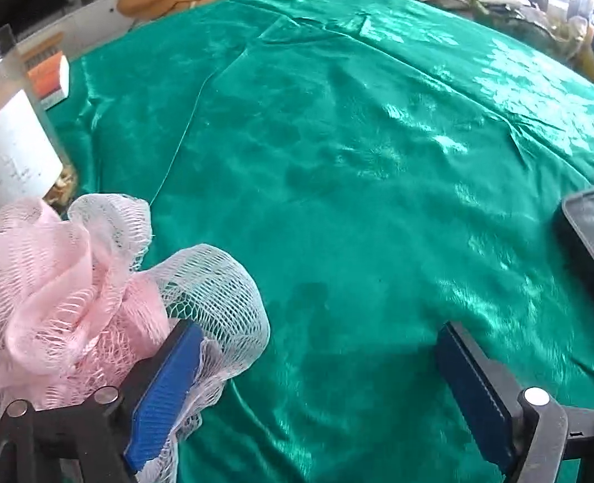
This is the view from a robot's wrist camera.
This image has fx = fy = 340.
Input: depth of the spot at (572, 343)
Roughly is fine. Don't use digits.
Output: ten centimetres
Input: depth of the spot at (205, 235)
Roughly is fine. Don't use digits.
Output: sixteen centimetres
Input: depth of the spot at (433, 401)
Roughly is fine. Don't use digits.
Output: ten centimetres
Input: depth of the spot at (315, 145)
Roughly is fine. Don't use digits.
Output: nineteen centimetres
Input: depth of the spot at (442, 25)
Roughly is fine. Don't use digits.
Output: thirty-two centimetres
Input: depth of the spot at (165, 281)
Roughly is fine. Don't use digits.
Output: twelve centimetres
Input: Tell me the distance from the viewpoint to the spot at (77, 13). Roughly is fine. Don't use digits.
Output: one hundred sixty-eight centimetres
